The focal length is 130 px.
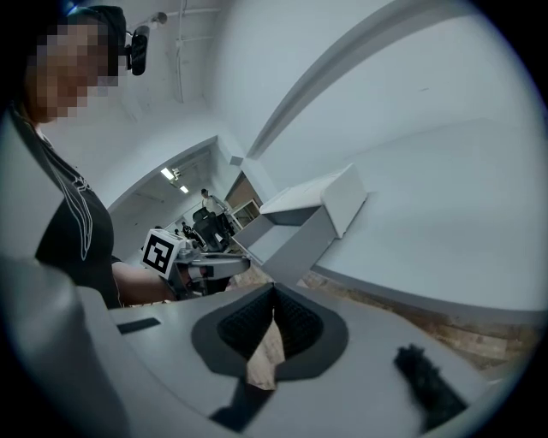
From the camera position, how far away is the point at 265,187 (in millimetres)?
2186

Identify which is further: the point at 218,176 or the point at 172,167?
the point at 218,176

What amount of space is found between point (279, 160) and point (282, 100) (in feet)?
2.607

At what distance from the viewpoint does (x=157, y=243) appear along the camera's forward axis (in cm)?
16.1

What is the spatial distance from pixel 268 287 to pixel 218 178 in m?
4.743

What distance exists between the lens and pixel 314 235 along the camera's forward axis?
6.83 inches

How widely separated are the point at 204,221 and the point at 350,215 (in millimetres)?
2176

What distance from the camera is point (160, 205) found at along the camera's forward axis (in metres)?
3.919

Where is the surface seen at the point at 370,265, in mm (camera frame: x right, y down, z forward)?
(111, 55, 126)

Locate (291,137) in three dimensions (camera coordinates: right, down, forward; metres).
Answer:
(0.179, -0.866, 1.242)

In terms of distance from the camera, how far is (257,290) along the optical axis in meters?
0.095

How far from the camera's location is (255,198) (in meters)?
3.214

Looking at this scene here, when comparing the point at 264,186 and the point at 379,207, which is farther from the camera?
the point at 264,186

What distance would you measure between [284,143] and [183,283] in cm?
156.8

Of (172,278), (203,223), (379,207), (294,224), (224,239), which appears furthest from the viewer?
(224,239)

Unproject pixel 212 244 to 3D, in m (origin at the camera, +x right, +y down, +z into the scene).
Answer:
(-1.050, 0.440, 2.047)

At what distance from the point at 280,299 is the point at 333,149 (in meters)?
1.211

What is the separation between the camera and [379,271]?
112 mm

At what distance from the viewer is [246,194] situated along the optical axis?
136.49 inches

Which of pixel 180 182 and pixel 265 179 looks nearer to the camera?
pixel 265 179

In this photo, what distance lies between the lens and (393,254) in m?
0.115

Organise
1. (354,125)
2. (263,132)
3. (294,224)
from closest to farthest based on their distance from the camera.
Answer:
1. (294,224)
2. (354,125)
3. (263,132)

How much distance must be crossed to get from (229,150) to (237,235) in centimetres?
203.6
